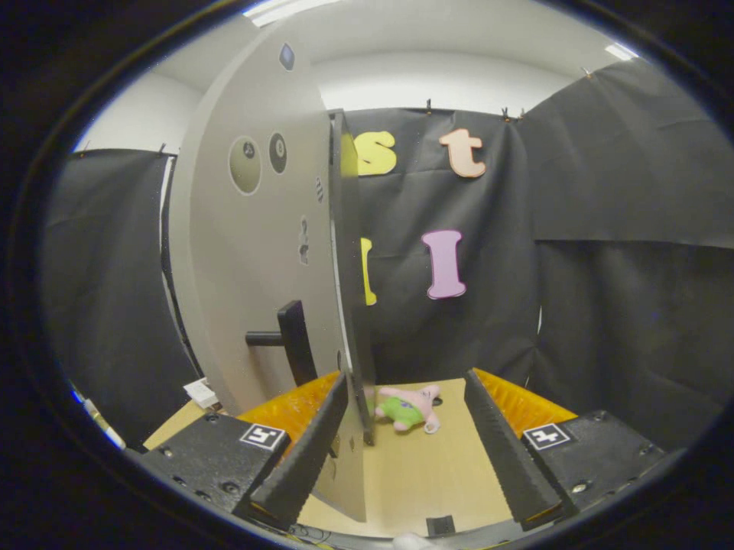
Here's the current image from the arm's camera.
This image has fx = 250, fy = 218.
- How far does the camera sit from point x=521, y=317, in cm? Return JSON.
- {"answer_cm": 92.1}
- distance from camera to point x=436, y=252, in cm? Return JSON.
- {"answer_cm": 95.0}
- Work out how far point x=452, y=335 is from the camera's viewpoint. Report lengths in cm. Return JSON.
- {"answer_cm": 98.9}
